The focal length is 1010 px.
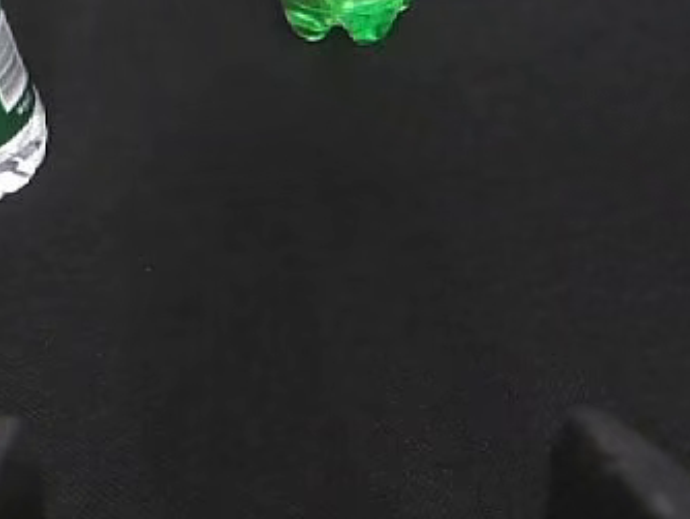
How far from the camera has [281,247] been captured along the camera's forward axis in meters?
0.352

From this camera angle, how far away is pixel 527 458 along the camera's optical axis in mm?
303

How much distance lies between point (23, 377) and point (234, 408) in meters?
0.070

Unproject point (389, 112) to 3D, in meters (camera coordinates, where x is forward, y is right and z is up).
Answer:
(0.386, 0.017, 0.056)

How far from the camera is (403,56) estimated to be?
40.3 cm

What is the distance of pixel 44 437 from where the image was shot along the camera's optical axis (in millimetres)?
311

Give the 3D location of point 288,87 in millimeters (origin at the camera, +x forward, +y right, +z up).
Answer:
(396, -22, 67)

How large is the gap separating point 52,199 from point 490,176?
0.522 ft

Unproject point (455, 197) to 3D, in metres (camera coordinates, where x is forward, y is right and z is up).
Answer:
(0.362, 0.039, 0.022)

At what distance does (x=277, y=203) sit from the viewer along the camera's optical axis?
36.3 cm

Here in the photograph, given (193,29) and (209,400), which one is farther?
(193,29)

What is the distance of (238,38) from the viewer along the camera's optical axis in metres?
0.413

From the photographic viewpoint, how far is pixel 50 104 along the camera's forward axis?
0.396 meters

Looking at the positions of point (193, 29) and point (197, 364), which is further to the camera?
point (193, 29)

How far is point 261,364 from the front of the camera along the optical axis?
12.77 inches

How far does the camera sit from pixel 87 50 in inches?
16.25

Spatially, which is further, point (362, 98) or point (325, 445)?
point (362, 98)

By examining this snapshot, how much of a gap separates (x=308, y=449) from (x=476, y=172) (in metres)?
0.123

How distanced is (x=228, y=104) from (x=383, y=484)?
0.547 feet

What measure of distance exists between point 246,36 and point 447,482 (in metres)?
0.206

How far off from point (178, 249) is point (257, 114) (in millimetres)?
68
